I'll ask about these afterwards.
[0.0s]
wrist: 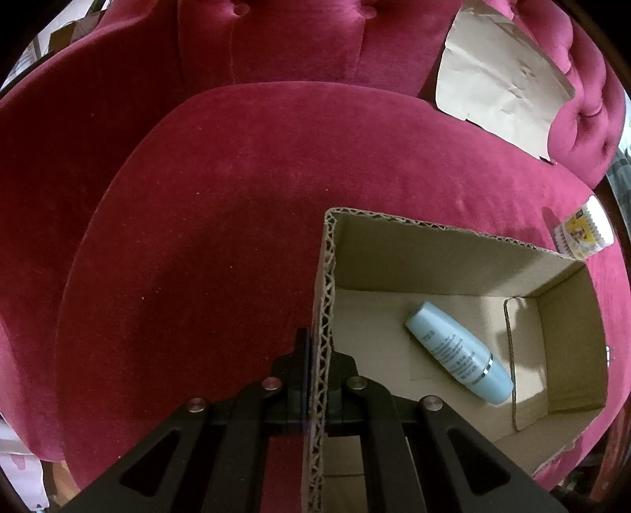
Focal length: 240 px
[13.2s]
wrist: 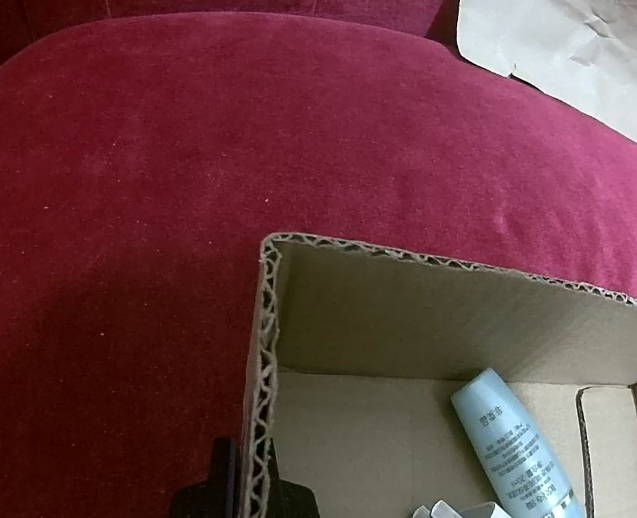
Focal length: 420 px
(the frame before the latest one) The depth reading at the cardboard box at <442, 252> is ten centimetres.
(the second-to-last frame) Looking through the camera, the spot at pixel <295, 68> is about twenty-seven centimetres away.
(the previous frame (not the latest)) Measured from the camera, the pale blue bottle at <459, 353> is eleven centimetres away.
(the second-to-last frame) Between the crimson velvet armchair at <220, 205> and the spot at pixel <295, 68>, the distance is twenty-eight centimetres.
